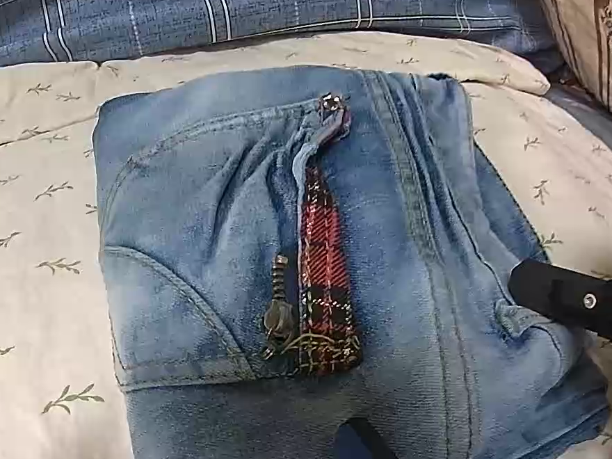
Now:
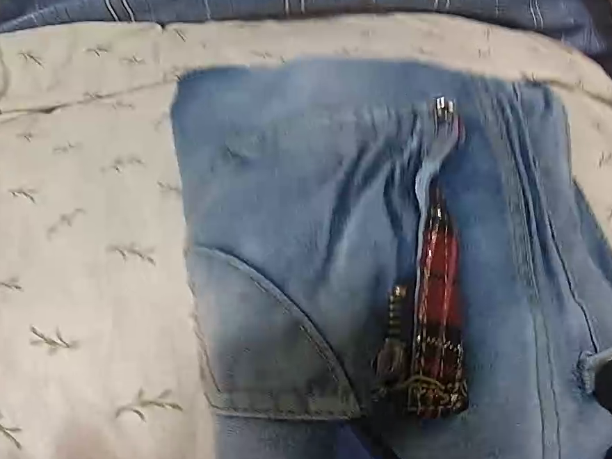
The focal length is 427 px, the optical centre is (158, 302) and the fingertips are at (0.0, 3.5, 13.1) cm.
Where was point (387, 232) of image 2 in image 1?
[269, 210]
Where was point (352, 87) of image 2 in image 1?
[247, 94]
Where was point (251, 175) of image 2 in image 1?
[150, 179]
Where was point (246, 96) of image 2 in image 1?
[151, 112]
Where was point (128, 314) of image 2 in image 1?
[55, 320]
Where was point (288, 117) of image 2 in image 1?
[186, 126]
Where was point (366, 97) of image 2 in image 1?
[259, 100]
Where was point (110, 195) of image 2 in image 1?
[42, 218]
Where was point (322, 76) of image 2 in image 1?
[220, 87]
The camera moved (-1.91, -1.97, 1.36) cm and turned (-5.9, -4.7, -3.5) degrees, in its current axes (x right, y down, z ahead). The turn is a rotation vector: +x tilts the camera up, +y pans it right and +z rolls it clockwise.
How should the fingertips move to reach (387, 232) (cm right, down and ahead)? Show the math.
Same point in image 1: (269, 210)
Lens distortion: too large to triangulate
Depth by eye ≈ 11.4 cm
Right of the camera ≈ 6.9 cm
Down from the camera ≈ -2.1 cm
From the fingertips = (right, down, depth) - fingertips = (6.9, -2.1, 11.4) - (0.0, 3.5, 13.1) = (6.9, -5.6, -1.7) cm
Is that point where the fingertips would close? no
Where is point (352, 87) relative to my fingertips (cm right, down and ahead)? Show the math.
Same point in image 1: (247, 94)
Lens distortion: too large to triangulate
Depth by eye ≈ 14.0 cm
Right of the camera ≈ 7.7 cm
Down from the camera ≈ -8.4 cm
From the fingertips = (right, down, depth) - fingertips = (7.7, -8.4, 14.0) - (0.0, 3.5, 13.1) = (7.7, -11.9, 0.9) cm
Is that point where the fingertips would close? no
